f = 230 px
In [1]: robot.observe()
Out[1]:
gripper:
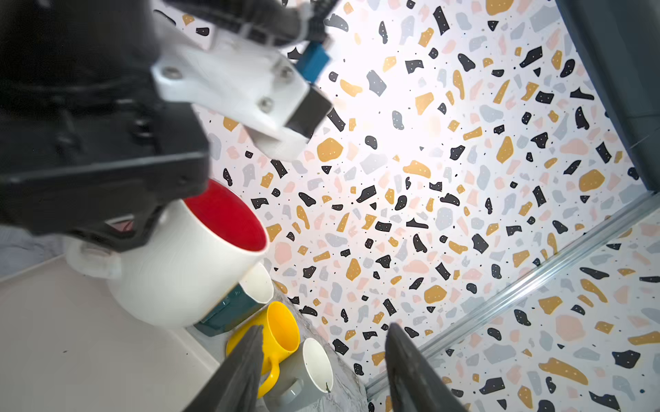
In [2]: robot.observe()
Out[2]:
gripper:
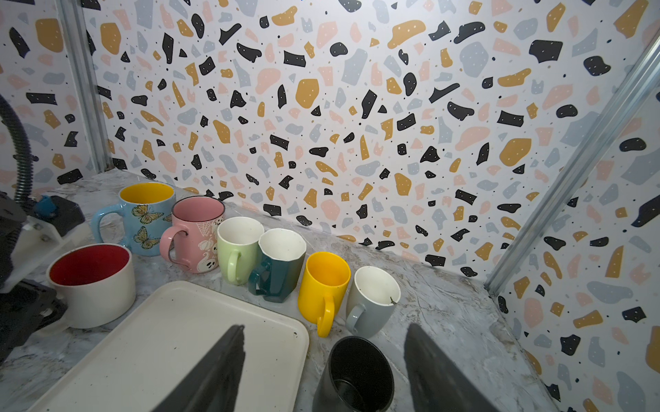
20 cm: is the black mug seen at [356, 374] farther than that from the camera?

yes

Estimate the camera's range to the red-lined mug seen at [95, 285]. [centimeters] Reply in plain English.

Approximately 29.9 cm.

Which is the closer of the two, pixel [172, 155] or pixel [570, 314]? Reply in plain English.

Pretty sure it's pixel [570, 314].

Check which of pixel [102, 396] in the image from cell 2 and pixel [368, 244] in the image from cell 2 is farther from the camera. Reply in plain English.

It would be pixel [368, 244] in the image from cell 2.

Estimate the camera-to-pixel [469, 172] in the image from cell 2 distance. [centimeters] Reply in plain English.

The camera is 57.1 cm from pixel [469, 172] in the image from cell 2.

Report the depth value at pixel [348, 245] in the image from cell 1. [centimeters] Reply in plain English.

The camera is 65.6 cm from pixel [348, 245] in the image from cell 1.

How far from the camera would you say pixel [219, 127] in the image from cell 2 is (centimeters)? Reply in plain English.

It's 62.9 cm away.

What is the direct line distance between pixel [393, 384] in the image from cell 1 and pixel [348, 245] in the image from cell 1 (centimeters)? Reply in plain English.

Estimated: 57.4 cm.

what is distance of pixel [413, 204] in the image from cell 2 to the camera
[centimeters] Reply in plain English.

Roughly 62.6 cm from the viewpoint.

